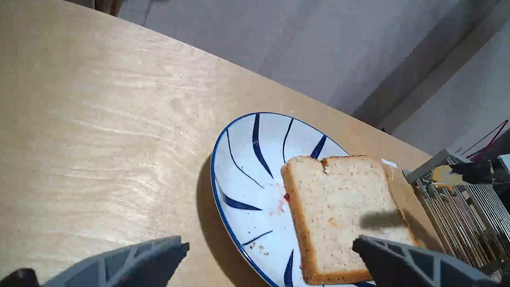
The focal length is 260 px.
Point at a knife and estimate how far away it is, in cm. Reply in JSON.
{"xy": [498, 171], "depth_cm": 21.0}
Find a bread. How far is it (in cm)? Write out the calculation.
Pixel: (340, 200)
Edge pixels: (337, 156), (363, 281)
Apparent span = √((363 − 337)² + (281 − 156)²) = 128 px
Physical span ≈ 12.9 cm
Depth = focal length × physical span / apparent span = 260 × 12.9 / 128 = 26.2 cm
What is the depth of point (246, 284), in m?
0.186
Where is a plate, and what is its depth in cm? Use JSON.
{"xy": [257, 143], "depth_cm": 26.5}
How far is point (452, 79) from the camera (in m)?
1.888
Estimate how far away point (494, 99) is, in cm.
214.3
